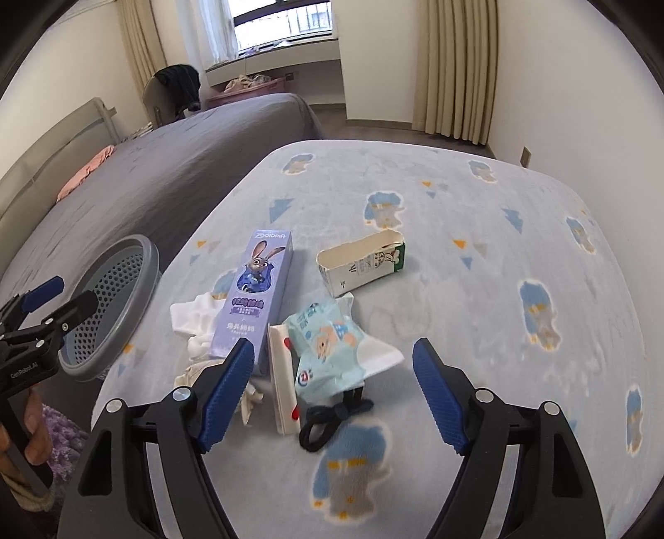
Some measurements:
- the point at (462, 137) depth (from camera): 140 centimetres
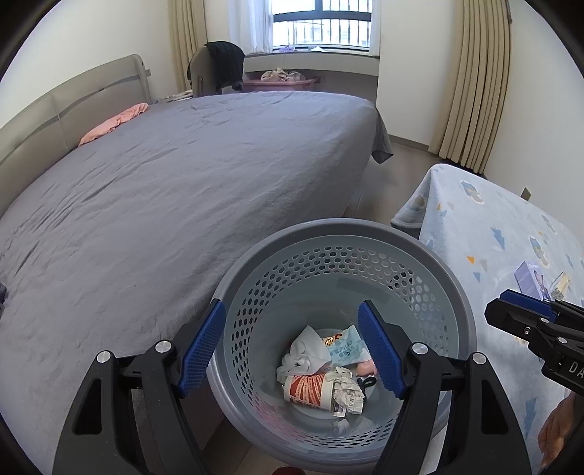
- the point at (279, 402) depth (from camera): 31 centimetres
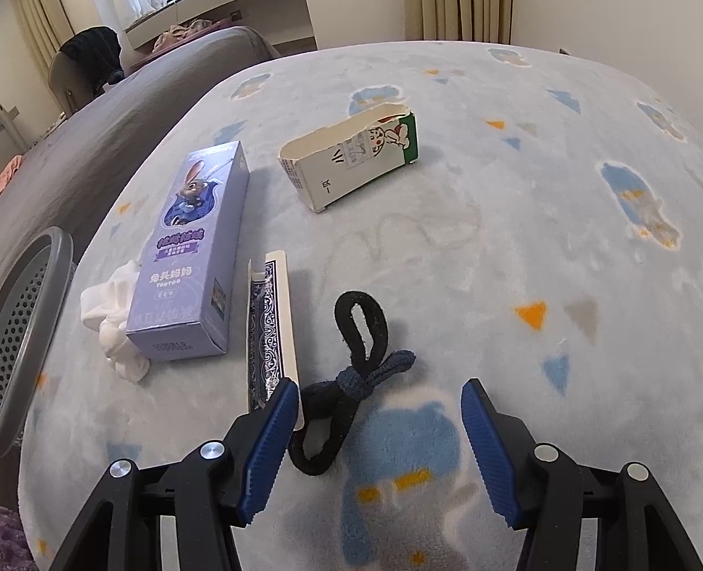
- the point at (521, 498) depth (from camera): 6 centimetres
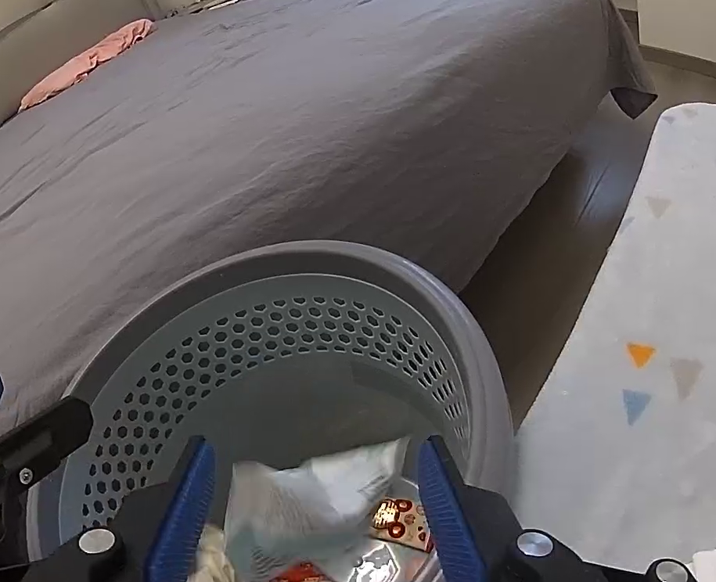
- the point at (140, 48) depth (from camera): 144 centimetres
